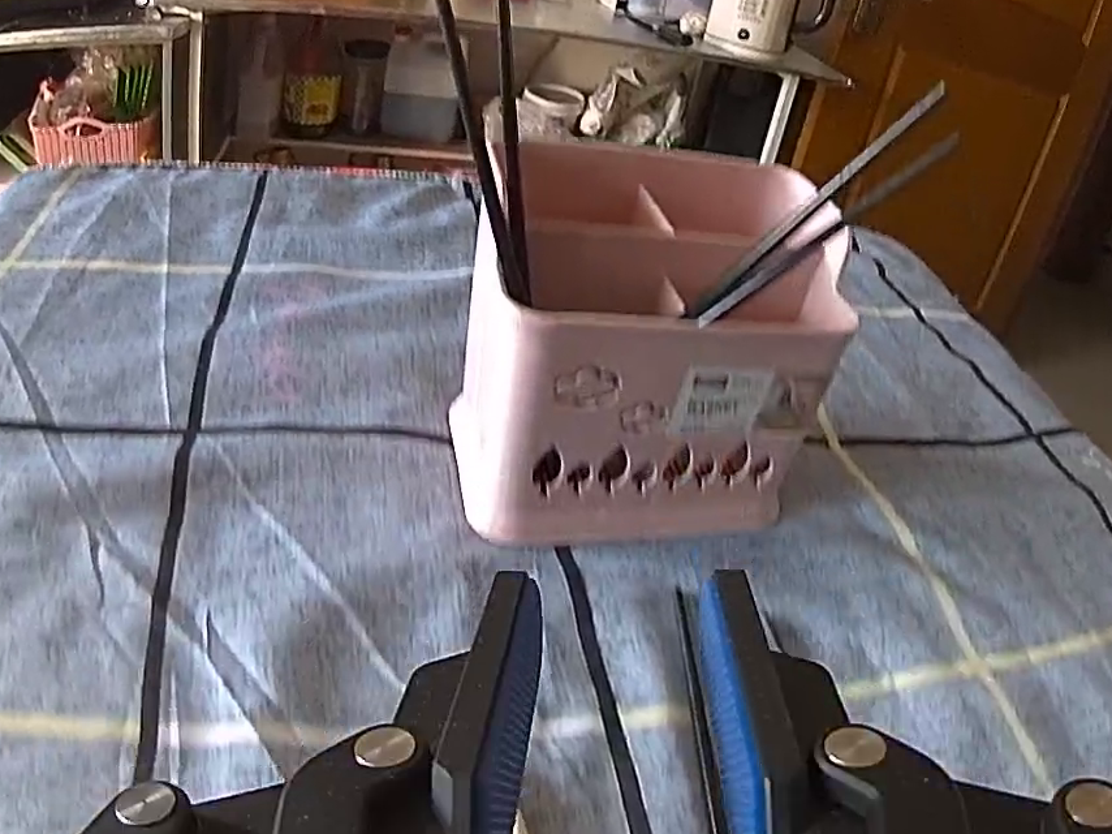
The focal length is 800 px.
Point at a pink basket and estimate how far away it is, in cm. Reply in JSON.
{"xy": [604, 418], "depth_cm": 30.9}
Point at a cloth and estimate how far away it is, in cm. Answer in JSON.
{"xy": [169, 395], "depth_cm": 34.2}
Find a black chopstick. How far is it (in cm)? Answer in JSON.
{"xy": [763, 278], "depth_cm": 28.2}
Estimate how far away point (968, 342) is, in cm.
58.8
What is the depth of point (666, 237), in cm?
31.9
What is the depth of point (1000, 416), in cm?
50.0
